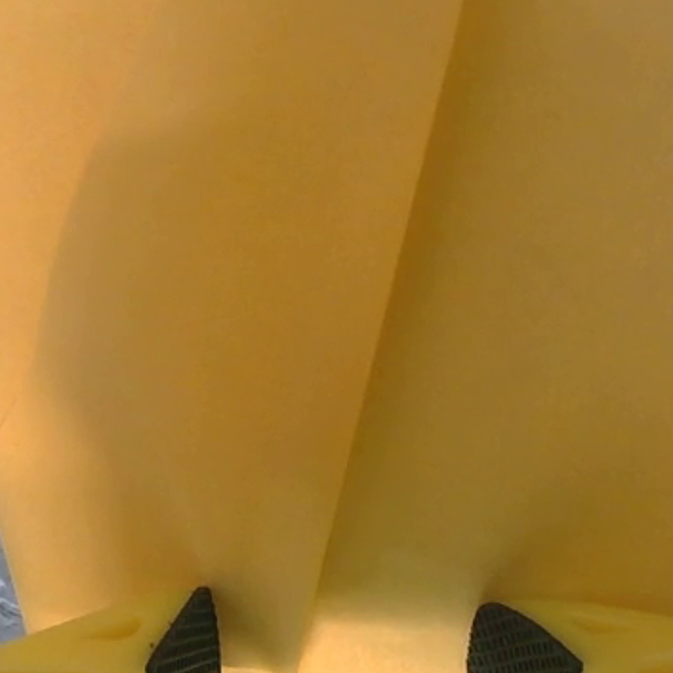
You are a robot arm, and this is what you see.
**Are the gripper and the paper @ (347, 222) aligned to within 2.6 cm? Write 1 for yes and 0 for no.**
0

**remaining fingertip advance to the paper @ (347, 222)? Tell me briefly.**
About 0.5 cm.

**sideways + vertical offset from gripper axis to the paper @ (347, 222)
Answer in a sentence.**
Go 0.2 cm left and 5.0 cm up.

